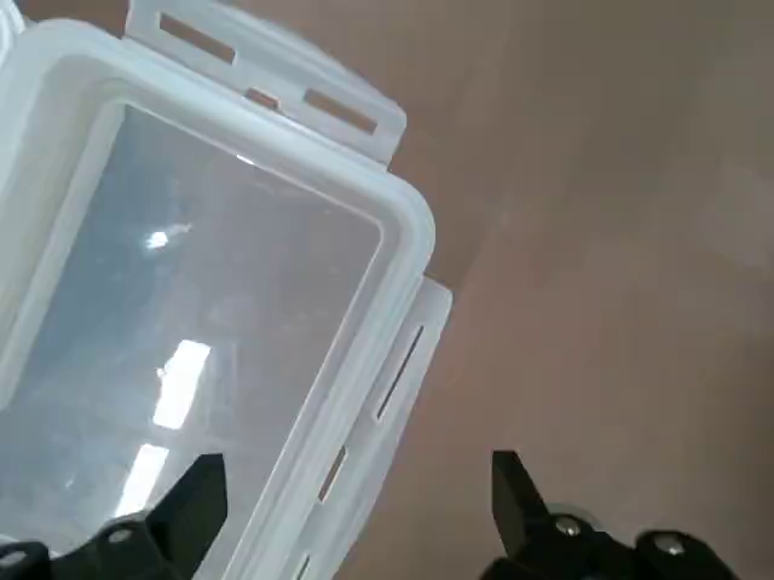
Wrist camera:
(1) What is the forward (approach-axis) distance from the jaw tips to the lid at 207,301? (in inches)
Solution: 5 inches
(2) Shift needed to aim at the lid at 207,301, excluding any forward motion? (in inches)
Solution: 4 inches to the left, 1 inch up
